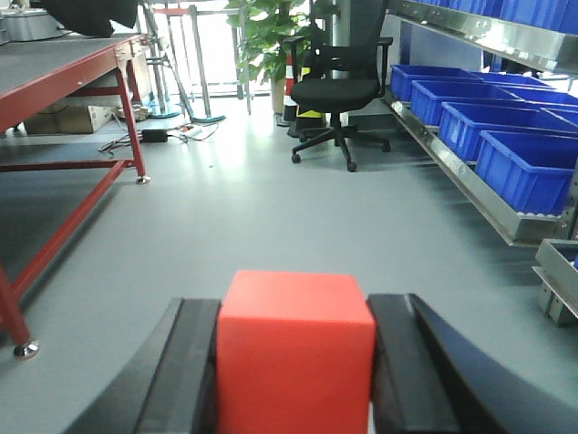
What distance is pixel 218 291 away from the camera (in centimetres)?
172.2

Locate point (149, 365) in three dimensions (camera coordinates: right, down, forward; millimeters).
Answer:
(-26, 28, 87)

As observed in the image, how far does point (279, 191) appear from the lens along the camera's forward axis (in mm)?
2462

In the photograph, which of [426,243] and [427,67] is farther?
[427,67]

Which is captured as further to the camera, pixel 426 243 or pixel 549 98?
pixel 549 98

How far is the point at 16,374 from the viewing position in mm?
1410

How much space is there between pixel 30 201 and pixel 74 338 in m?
1.266

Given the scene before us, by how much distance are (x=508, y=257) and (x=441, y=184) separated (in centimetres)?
68.9

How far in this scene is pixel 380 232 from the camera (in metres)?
2.047

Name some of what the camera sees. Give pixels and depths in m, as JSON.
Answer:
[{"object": "metal shelf", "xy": [453, 177], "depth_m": 1.844}, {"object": "office chair", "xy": [334, 90], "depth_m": 2.555}, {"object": "magnetic block", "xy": [295, 349], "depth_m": 0.091}, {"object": "red table", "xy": [84, 66], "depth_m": 1.908}]

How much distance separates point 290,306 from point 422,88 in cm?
240.4

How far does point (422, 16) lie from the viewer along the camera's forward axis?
2.160 meters

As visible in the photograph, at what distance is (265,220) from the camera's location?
86.16 inches

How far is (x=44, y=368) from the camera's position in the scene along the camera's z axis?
1.427m

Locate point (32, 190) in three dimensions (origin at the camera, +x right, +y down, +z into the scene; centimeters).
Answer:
(-148.3, -15.7, 262.7)

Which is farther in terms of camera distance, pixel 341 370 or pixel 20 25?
pixel 20 25

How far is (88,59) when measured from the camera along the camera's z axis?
1.953 meters

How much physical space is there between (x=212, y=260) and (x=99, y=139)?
1.971 meters
